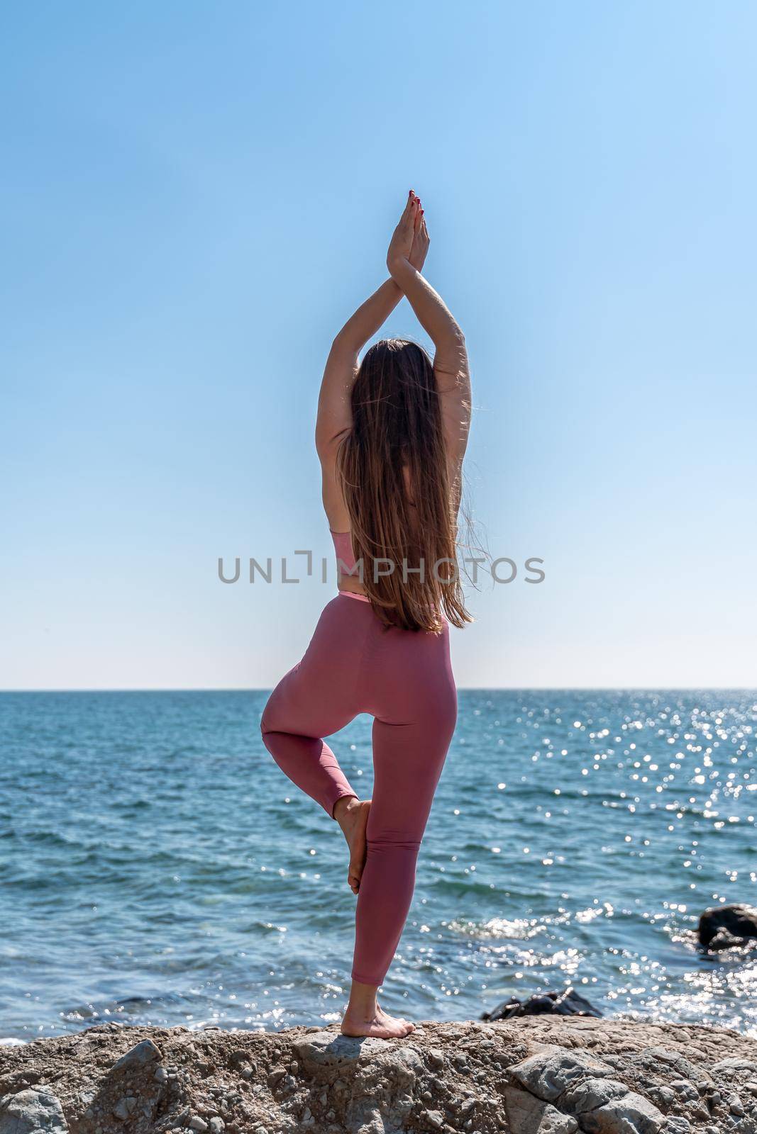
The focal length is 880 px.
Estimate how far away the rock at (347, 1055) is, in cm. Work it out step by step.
Opposite edges: (294, 1054), (391, 1043)
True size: about 29.3 cm
Size in the image = sqrt((391 - 294)^2 + (1054 - 1043)^2) = 98 px
Distance = focal length * true size / size in the image = 880 * 29.3 / 98 = 263.1 cm
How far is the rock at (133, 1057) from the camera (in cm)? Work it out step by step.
Opposite edges: (111, 1069), (159, 1049)
True size: about 15.3 cm
Size in the image = sqrt((159 - 111)^2 + (1069 - 1049)^2) = 52 px
Distance = focal length * true size / size in the image = 880 * 15.3 / 52 = 258.9 cm
